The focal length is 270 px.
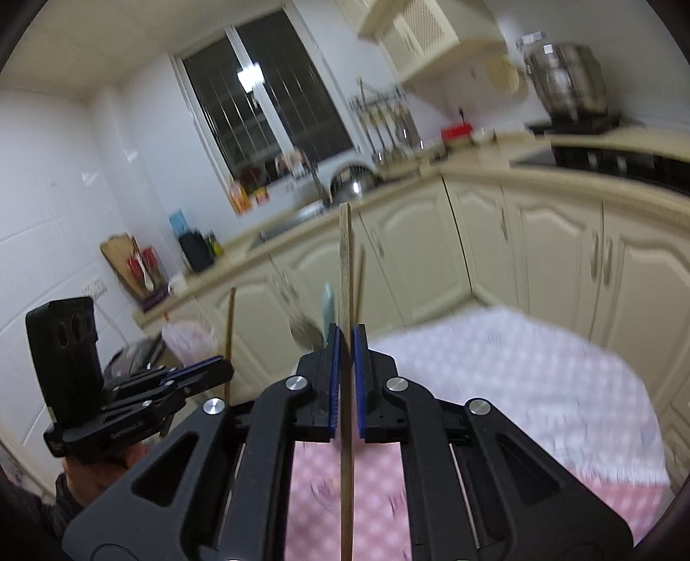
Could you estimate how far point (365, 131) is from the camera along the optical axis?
4.997 feet

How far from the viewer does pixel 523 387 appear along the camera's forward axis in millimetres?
237

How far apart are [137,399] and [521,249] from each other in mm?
1023

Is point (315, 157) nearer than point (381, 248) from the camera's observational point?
No

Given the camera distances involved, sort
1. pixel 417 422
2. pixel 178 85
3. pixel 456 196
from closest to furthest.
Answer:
pixel 417 422, pixel 456 196, pixel 178 85

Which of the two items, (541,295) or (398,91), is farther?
(398,91)

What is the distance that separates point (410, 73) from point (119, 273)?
196.5 cm

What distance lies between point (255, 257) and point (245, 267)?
0.066 m

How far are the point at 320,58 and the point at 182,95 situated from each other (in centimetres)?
93.4

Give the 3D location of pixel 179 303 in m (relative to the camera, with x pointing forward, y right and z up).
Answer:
(1.090, -0.808, -0.179)

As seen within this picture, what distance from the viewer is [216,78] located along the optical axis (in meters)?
1.299

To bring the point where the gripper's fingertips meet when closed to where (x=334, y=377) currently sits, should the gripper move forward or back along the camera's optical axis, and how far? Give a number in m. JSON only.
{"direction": "back", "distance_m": 0.044}

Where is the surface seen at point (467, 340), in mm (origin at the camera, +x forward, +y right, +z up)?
(348, 173, -107)

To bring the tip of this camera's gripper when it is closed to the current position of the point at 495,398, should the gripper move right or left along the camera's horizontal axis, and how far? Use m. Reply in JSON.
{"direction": "right", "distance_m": 0.170}

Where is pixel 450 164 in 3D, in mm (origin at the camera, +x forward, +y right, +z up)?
(1117, 479, 472)

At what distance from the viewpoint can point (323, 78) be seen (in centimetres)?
142.6

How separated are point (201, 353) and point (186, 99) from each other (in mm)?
1563

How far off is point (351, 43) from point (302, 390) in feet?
6.340

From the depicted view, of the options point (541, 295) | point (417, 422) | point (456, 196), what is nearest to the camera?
point (417, 422)

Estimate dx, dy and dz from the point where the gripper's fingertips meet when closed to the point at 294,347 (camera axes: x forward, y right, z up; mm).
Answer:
(1151, -267, -373)

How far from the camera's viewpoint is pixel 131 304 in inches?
42.58

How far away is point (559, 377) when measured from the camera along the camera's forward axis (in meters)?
0.217

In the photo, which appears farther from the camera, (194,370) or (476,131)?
(476,131)

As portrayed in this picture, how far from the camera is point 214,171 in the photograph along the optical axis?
1.437m

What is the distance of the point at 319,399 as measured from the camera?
0.075 metres

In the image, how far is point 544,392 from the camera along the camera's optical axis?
0.702 ft

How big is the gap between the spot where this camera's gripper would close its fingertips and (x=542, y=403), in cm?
25.4
